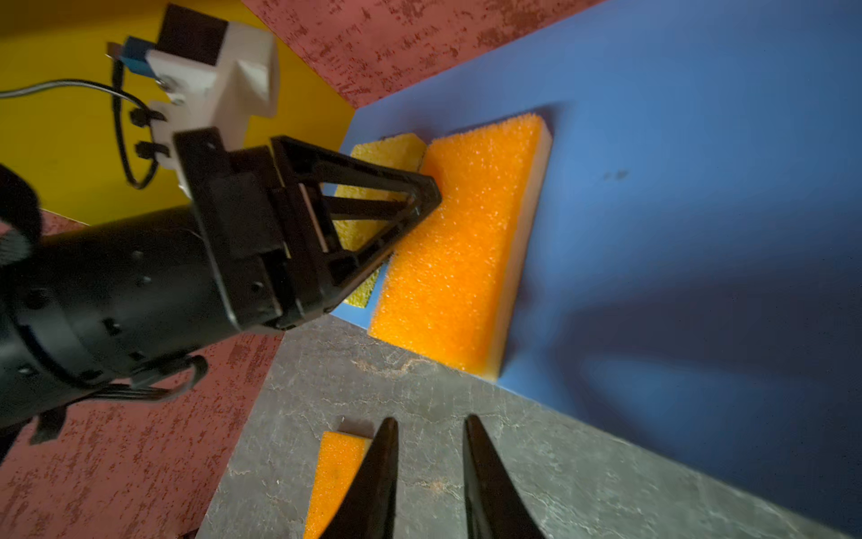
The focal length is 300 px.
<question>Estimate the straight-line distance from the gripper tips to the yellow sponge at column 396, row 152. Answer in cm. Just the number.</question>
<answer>17.6</answer>
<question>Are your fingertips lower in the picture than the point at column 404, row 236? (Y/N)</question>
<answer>Y</answer>
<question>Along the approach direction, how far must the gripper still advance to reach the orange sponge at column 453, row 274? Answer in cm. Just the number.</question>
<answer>6.1</answer>
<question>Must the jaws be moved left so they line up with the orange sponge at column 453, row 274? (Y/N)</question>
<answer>N</answer>
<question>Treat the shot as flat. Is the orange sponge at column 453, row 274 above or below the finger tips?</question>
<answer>above</answer>
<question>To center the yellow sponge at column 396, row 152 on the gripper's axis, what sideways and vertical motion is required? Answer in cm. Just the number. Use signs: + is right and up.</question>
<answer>(-2.2, 5.8)</answer>
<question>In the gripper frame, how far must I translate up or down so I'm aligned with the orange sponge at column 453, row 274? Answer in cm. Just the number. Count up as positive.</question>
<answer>2.1</answer>
